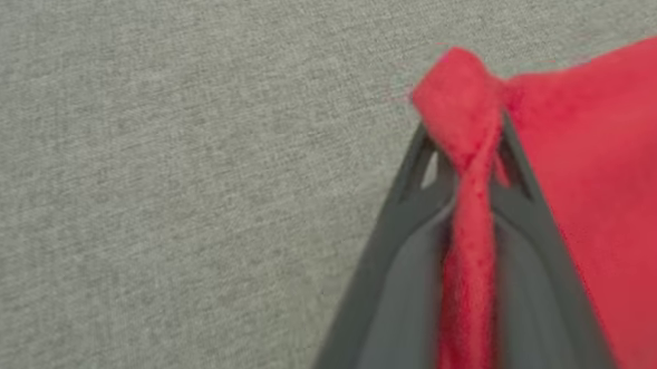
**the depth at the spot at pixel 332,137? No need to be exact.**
16 cm

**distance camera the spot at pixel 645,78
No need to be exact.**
14 cm

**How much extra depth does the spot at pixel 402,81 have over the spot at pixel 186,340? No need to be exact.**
3 cm

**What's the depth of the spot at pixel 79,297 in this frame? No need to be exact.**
15 cm

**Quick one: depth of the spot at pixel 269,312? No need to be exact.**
14 cm

